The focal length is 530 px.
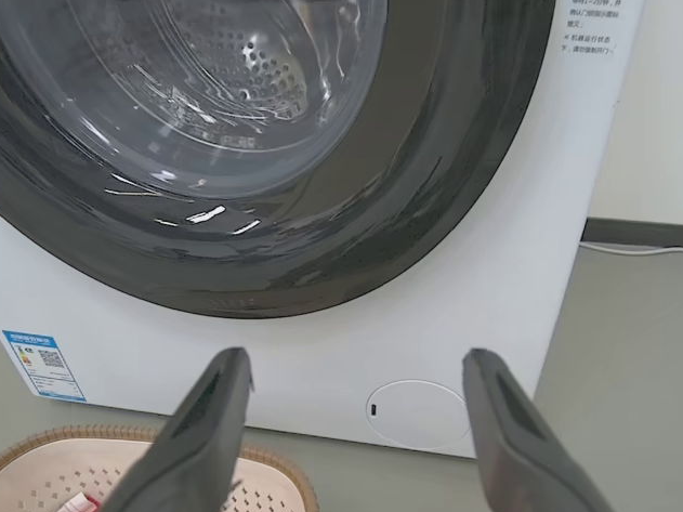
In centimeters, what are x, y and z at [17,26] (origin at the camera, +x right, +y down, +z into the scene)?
(-26.0, -18.3, 45.7)

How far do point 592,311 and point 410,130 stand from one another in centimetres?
55.3

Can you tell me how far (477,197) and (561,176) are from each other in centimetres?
7.1

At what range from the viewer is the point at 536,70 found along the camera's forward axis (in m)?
0.357

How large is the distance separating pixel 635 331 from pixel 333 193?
559 millimetres

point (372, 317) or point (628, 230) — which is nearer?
point (372, 317)

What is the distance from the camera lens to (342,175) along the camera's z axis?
0.421 m

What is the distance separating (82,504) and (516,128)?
0.512 m

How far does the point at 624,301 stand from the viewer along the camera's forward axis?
0.817 meters

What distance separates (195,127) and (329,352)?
250 mm

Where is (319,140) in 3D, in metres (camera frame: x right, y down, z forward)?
(-0.018, -0.088, 0.436)

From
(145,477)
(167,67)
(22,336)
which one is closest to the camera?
(145,477)

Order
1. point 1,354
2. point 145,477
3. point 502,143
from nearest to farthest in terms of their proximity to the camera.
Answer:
point 145,477
point 502,143
point 1,354

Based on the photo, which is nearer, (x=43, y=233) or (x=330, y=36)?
(x=330, y=36)

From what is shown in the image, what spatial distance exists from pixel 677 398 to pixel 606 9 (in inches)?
19.64

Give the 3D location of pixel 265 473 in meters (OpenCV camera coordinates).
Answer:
(-0.066, 0.188, 0.446)

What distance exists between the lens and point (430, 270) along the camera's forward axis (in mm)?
481

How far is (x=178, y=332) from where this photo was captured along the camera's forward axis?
1.901ft

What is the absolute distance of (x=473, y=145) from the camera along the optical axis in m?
0.386

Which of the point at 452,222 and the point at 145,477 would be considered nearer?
the point at 145,477

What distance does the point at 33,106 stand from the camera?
47.0 cm

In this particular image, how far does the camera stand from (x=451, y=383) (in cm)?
55.0

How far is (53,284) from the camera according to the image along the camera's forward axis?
0.576m
